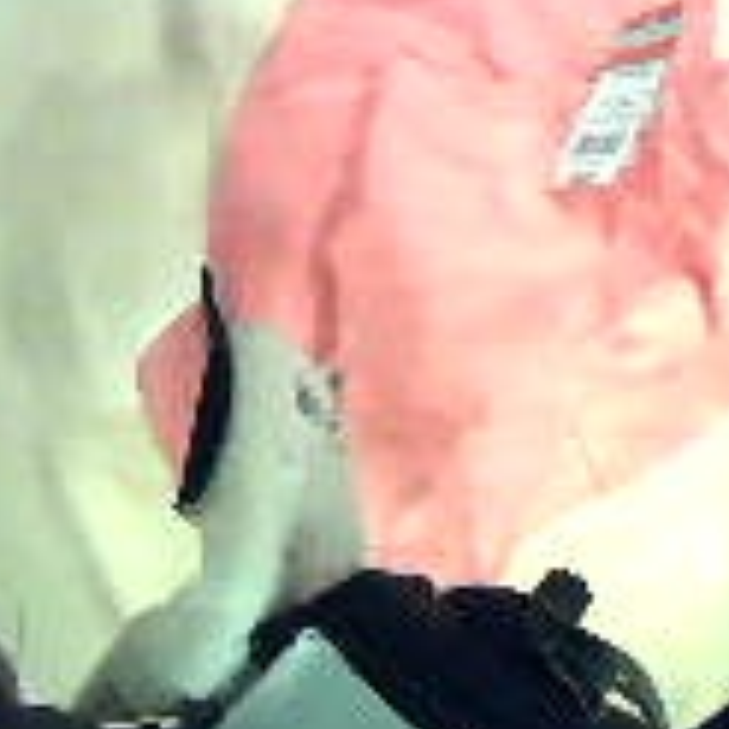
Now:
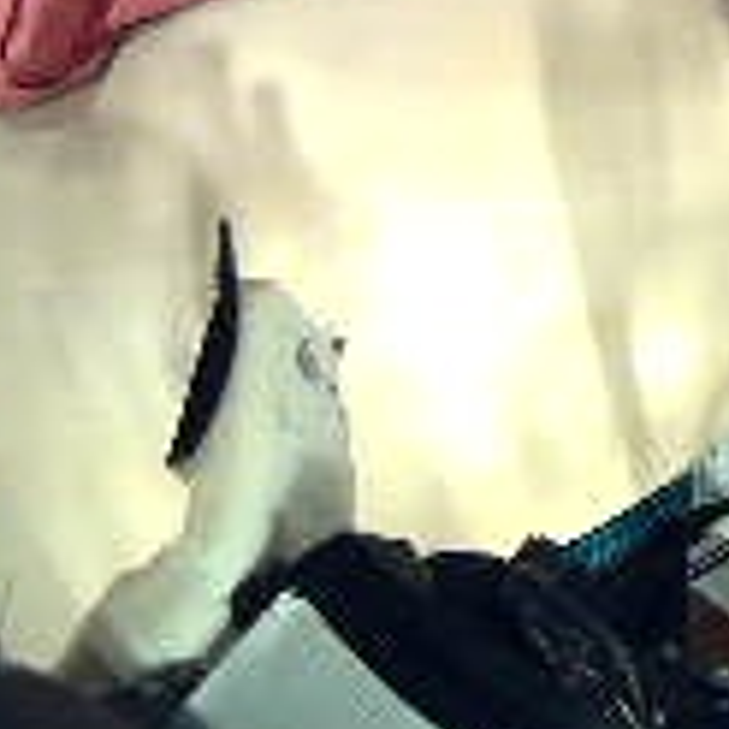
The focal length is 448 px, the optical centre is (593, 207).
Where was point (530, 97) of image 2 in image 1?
out of view
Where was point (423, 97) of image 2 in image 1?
[693, 530]
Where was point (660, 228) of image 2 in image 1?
out of view
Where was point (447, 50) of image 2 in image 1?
[713, 491]
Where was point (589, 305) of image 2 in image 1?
out of view
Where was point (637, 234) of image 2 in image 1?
out of view
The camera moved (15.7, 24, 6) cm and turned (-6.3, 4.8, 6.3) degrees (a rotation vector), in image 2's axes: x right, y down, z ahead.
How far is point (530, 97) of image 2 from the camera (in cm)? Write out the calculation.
Same point in image 1: out of view, so can't triangulate
Depth ≈ 26.4 cm
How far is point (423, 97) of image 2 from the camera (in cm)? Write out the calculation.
Same point in image 1: (693, 530)
Lens distortion: too large to triangulate
Depth ≈ 22.6 cm
